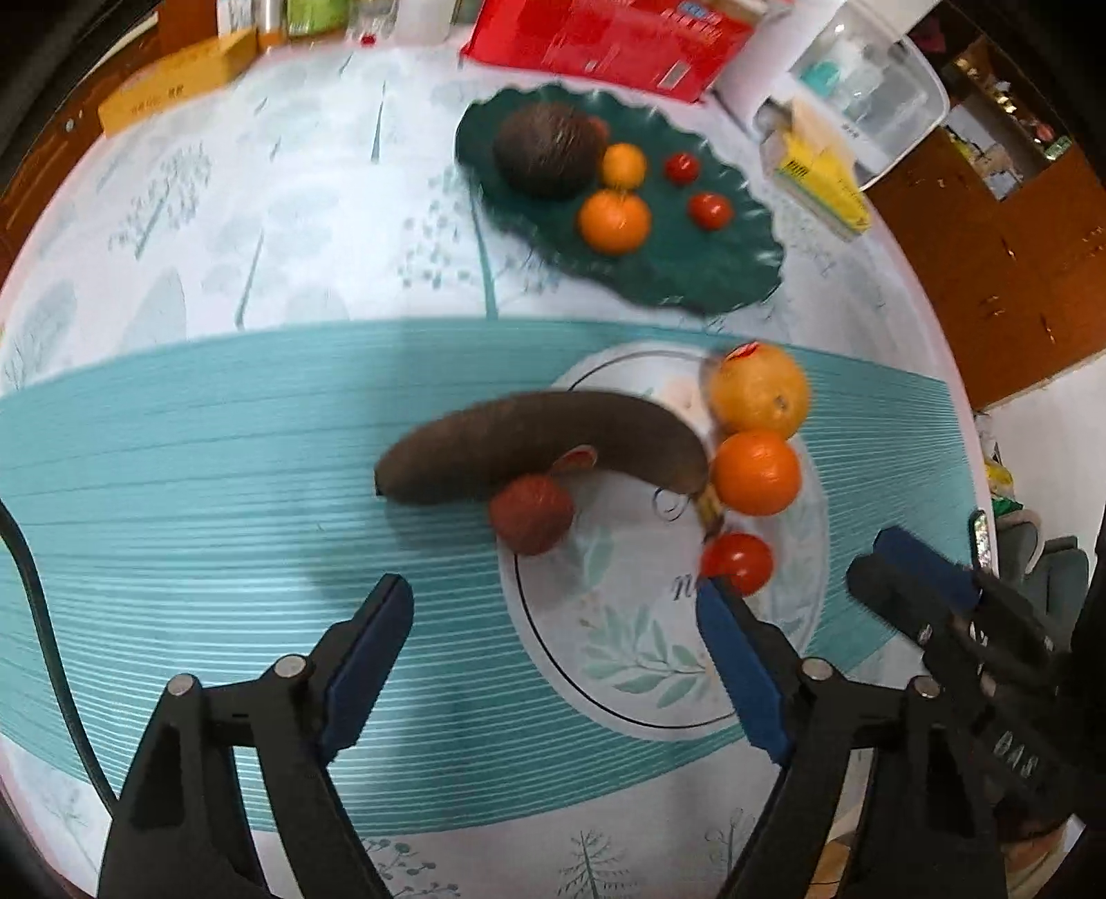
Operator: Would the lychee at pixel (533, 514) be too wide for fingers opened to 2 centimetres?
Robot: yes
Operator: Using the wrist camera's axes, express the position of the brown banana at pixel (540, 443) relative to the lychee at pixel (533, 514) as left/right, up/down and forward/back distances. Answer in centimeters.
Robot: 0.2 centimetres right; 2.5 centimetres up; 0.5 centimetres forward
